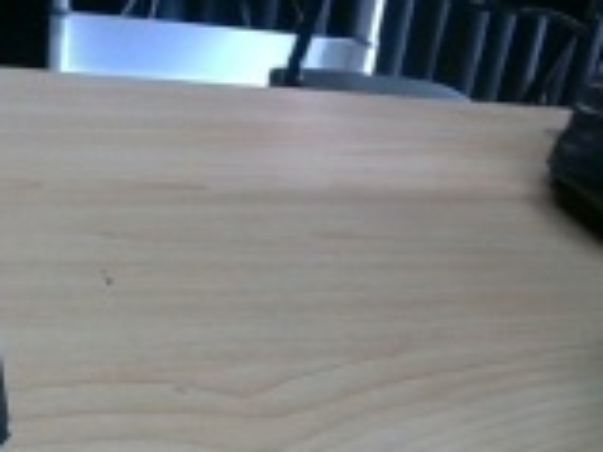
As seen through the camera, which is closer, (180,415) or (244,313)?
(180,415)

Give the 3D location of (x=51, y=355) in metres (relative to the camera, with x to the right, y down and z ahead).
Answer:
(-0.072, 0.037, 0.237)

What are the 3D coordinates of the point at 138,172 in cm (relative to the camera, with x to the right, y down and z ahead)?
(-7.6, -2.4, 38.6)

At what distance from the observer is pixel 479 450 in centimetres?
22.7

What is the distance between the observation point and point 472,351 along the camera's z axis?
279 mm

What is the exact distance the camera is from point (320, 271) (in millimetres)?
318

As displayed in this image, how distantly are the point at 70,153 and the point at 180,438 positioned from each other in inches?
8.50

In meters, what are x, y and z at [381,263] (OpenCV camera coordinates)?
(0.032, 0.015, 0.333)

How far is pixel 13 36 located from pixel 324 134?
1.78 meters

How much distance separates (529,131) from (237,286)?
0.36 metres

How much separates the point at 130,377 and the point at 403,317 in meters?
0.10

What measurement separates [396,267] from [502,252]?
6.1 cm

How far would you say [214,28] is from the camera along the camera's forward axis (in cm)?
195.5

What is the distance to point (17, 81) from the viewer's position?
1.632 ft

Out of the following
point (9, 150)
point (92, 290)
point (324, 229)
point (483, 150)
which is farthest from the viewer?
point (483, 150)

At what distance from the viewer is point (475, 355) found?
10.91 inches

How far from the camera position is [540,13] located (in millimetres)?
1228

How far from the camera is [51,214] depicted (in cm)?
32.6

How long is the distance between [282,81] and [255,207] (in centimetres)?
94.9

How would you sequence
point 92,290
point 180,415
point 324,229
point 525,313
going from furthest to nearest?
1. point 324,229
2. point 525,313
3. point 92,290
4. point 180,415

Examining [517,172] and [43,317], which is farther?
[517,172]

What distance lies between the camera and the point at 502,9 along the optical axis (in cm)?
122.7

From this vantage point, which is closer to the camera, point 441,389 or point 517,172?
point 441,389
